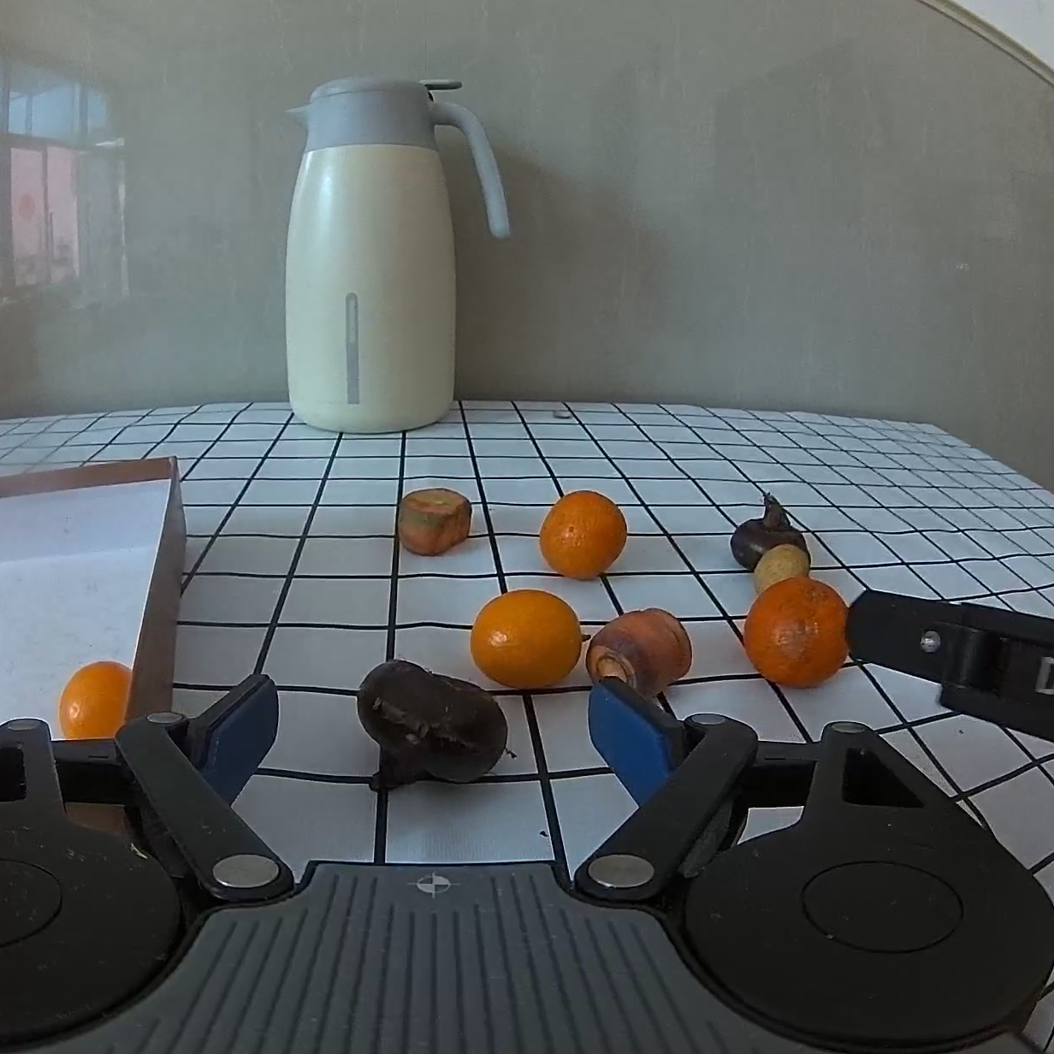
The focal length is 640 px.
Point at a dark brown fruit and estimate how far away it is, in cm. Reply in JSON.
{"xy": [433, 719], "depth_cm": 15.5}
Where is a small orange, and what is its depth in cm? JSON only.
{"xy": [95, 700], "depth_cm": 15.3}
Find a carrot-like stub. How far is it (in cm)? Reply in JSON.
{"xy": [641, 654], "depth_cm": 18.8}
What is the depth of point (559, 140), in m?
0.476
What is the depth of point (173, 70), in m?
0.433
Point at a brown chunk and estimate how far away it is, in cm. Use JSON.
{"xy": [433, 522], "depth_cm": 28.6}
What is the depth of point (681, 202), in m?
0.496
